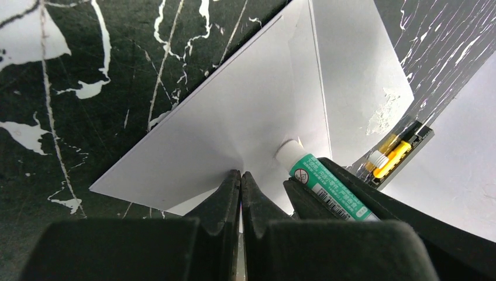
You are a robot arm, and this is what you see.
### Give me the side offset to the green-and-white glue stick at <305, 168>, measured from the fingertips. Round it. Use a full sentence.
The lateral move that lines the hand up with the green-and-white glue stick is 4 cm to the right.

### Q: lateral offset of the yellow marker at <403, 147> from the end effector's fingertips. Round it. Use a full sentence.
The off-center distance of the yellow marker at <403, 147> from the gripper centerline is 29 cm to the right.

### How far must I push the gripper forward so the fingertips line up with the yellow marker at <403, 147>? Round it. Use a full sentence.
In the pointing direction, the distance still to close between the jaws and the yellow marker at <403, 147> is 20 cm.

